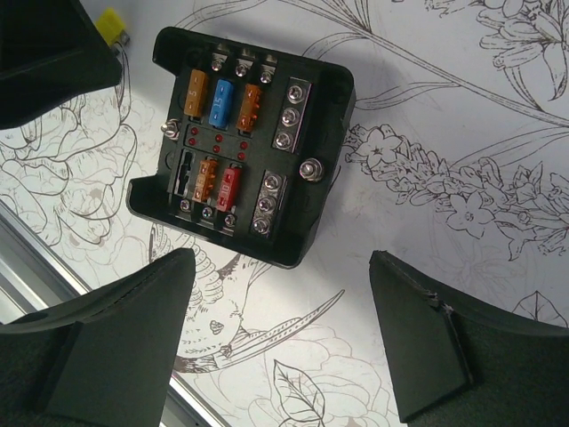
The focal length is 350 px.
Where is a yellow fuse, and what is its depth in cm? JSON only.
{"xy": [198, 79], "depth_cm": 14.7}
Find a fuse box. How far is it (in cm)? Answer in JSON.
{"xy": [258, 120], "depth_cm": 15.2}
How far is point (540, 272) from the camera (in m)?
0.157
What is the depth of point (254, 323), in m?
0.194
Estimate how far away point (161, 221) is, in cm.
16.3
